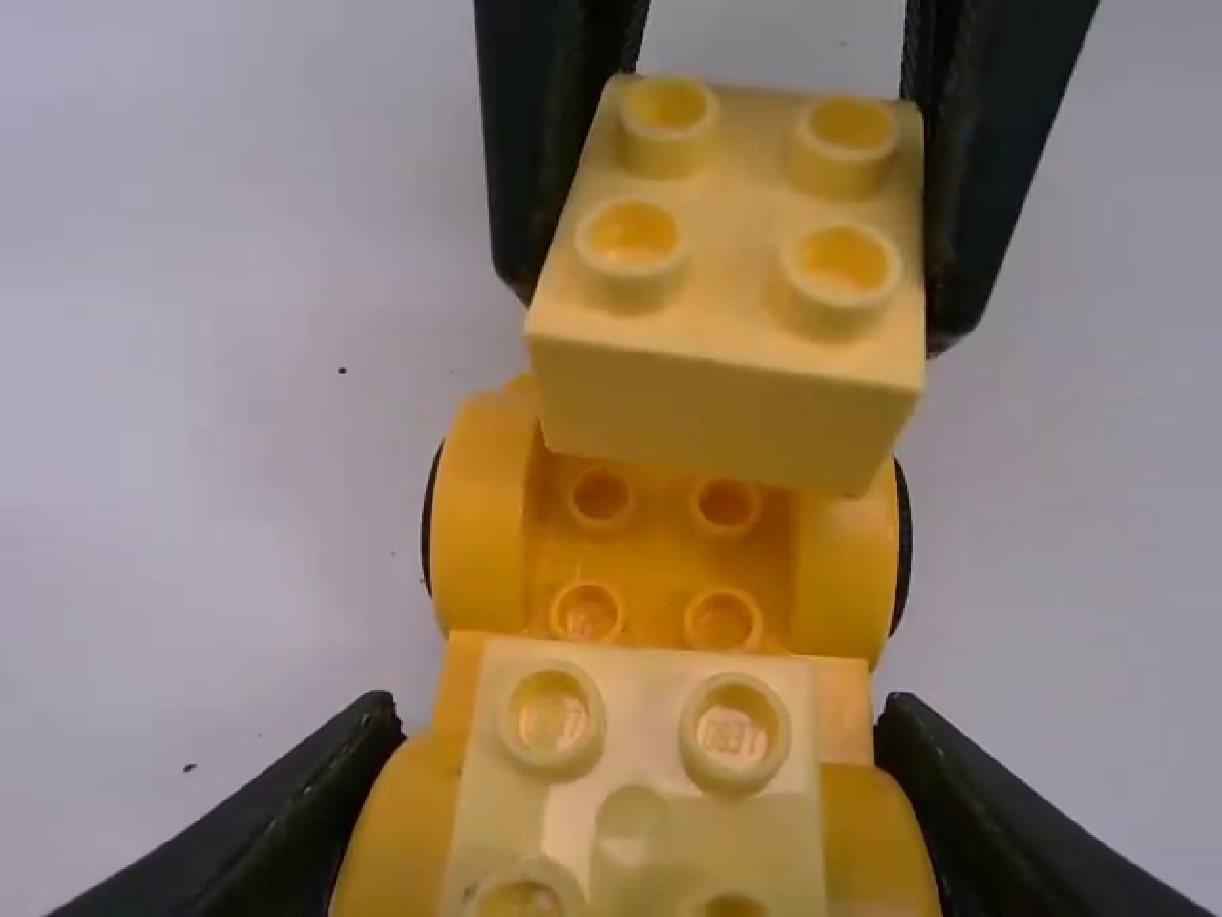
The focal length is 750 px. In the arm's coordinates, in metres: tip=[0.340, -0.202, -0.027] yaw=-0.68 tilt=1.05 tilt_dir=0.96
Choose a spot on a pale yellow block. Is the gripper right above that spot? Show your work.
Pale yellow block: at (638, 812)
Going straight down, the gripper lands at: (631, 736)
Error right in the image ≈ 0.004 m
Error up in the image ≈ -0.012 m
Image right, in the arm's axes = (cos(yaw), sin(yaw)) = (cos(-0.68), sin(-0.68)) = (0.778, -0.629)
Image up, in the arm's axes = (-sin(yaw), cos(yaw)) = (0.629, 0.778)
Move = error right × image right + error up × image up = 0.004 × (0.778, -0.629) + (-0.012) × (0.629, 0.778) = (-0.004, -0.012) m
Target = tip + move = (0.340, -0.202) + (-0.004, -0.012) = (0.336, -0.214) m
Length of the move = √((-0.004)² + (-0.012)²) = 0.013 m
Lined up (within 0.02 m)? 0.013 < 0.02, so yes
